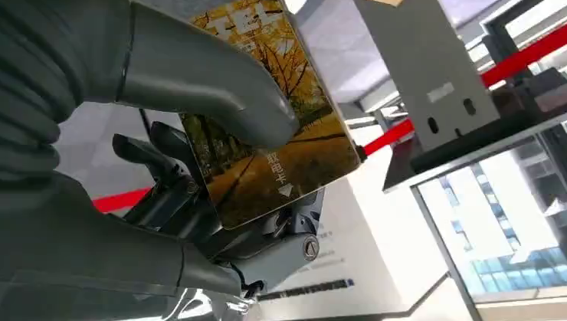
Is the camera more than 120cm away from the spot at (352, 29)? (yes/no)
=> Yes
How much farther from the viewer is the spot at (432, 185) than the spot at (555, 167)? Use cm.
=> 108cm
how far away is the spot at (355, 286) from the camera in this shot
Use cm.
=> 336cm
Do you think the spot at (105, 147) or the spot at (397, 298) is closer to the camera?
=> The spot at (105, 147)
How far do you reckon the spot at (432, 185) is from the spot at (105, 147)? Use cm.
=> 344cm
